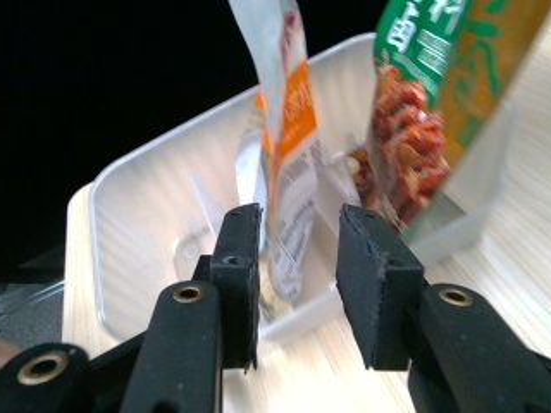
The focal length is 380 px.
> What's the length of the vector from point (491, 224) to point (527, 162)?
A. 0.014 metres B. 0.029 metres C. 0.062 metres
C.
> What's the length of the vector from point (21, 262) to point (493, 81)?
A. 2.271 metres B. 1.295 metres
B.
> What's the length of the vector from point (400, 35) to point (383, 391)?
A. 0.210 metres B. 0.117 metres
A.
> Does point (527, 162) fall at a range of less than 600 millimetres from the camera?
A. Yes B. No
A.
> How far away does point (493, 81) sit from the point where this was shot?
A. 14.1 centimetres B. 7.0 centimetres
A.
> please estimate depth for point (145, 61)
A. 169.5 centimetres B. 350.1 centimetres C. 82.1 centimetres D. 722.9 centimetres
C.
